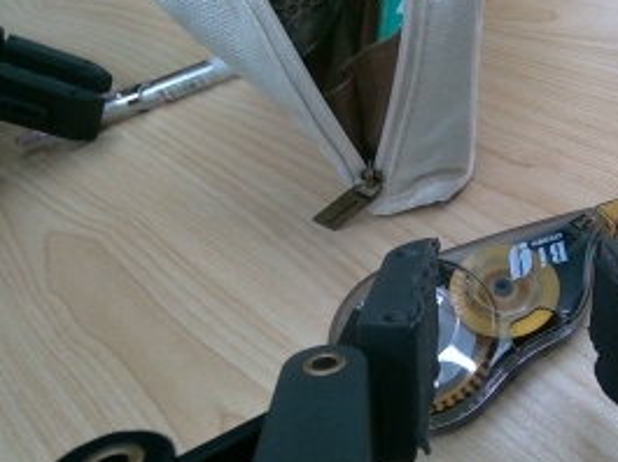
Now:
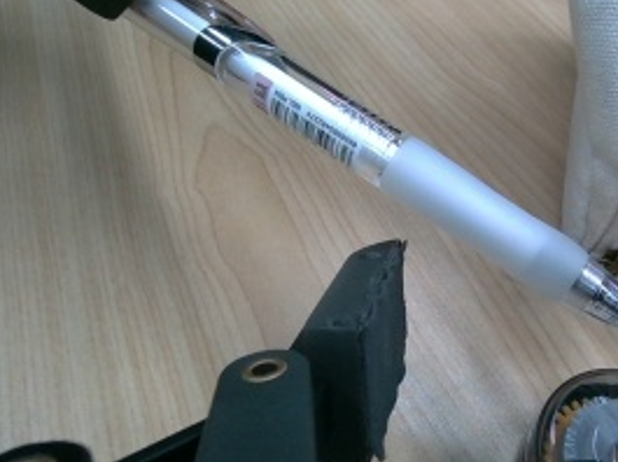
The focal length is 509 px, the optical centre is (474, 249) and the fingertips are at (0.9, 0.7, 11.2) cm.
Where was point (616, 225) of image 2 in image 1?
[343, 153]
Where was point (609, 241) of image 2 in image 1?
[354, 167]
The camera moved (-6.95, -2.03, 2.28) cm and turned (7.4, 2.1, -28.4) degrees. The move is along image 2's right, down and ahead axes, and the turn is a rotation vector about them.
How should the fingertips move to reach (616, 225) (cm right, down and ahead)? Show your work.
In image 1: (343, 153)
Lens distortion: small
With the camera's turn undone = (343, 153) rotated by (-7.4, -2.1, 28.4) degrees = (372, 163)
Shift in x = 372 − 616 = -244 px
Pixels from centre = 372 − 474 = -102 px
Depth = (focal length × move right − pixels from centre × move ahead) ÷ shift = (509 × (-6.95) − (-102) × 2.28) ÷ (-244) = (-3537.55 − (-232.56)) ÷ (-244) = -3304.99 ÷ (-244) = 13.5 cm
Right of the camera = (x − centre x) × depth ÷ focal length = (616 − 474) × 13.5 ÷ 509 = 3.8 cm
Down from the camera = (y − centre y) × depth ÷ focal length = (225 − 249) × 13.5 ÷ 509 = -0.6 cm
Offset = (right, down, depth) − fingertips = (3.8, -0.6, 13.5) − (0.9, 0.7, 11.2) = (2.9, -1.3, 2.3) cm
Between the fingers? no
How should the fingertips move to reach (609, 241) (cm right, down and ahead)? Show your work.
In image 1: (354, 167)
Lens distortion: small
With the camera's turn undone = (354, 167) rotated by (-7.4, -2.1, 28.4) degrees = (375, 180)
Shift in x = 375 − 609 = -234 px
Pixels from centre = 375 − 474 = -99 px
Depth = (focal length × move right − pixels from centre × move ahead) ÷ shift = (509 × (-6.95) − (-99) × 2.28) ÷ (-234) = (-3537.55 − (-225.72)) ÷ (-234) = -3311.83 ÷ (-234) = 14.2 cm
Right of the camera = (x − centre x) × depth ÷ focal length = (609 − 474) × 14.2 ÷ 509 = 3.8 cm
Down from the camera = (y − centre y) × depth ÷ focal length = (241 − 249) × 14.2 ÷ 509 = -0.2 cm
Offset = (right, down, depth) − fingertips = (3.8, -0.2, 14.2) − (0.9, 0.7, 11.2) = (2.9, -0.9, 3.0) cm
Between the fingers? no
